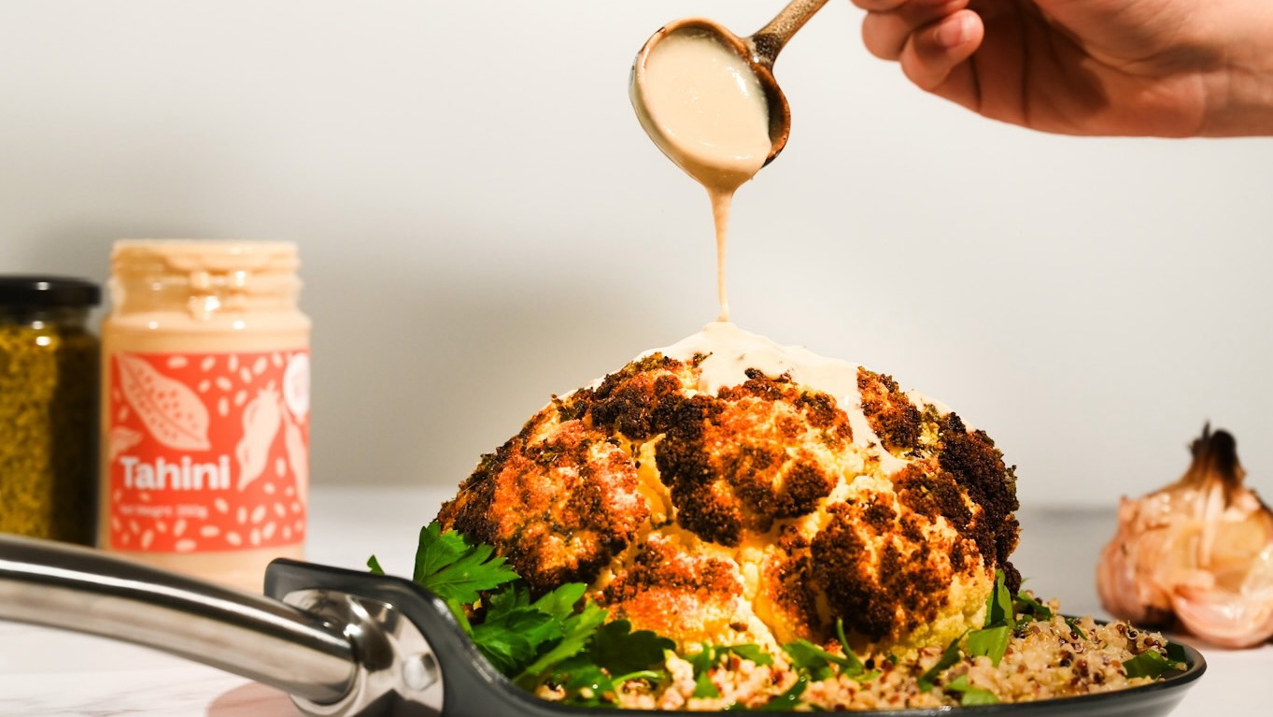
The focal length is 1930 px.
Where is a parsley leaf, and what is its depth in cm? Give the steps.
Position in the image: (457, 566)
Opposite edges: (417, 551), (511, 580)
Apparent size = sqrt((511 - 417)**2 + (580 - 551)**2) = 98 px
True size ~ 2.7 cm
Distance from the camera = focal length * true size / apparent size = 1930 * 2.7 / 98 = 53.2 cm
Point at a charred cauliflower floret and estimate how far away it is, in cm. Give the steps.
Position in the image: (754, 502)
Opposite edges: (473, 471), (1013, 523)
Apparent size = sqrt((1013 - 473)**2 + (523 - 471)**2) = 542 px
True size ~ 14.8 cm
Distance from the camera = focal length * true size / apparent size = 1930 * 14.8 / 542 = 52.7 cm
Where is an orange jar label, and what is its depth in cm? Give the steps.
Position in the image: (207, 450)
Opposite edges: (108, 516), (307, 383)
Apparent size = sqrt((307 - 108)**2 + (516 - 383)**2) = 239 px
True size ~ 8.9 cm
Distance from the camera = focal length * true size / apparent size = 1930 * 8.9 / 239 = 71.9 cm
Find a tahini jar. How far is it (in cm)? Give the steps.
Position in the image: (205, 408)
Opposite edges: (203, 242), (207, 579)
Apparent size = sqrt((207 - 203)**2 + (579 - 242)**2) = 337 px
True size ~ 12.6 cm
Distance from the camera = focal length * true size / apparent size = 1930 * 12.6 / 337 = 72.2 cm
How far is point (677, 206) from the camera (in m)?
0.95
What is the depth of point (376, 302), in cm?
95.1
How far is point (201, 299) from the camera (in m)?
0.72
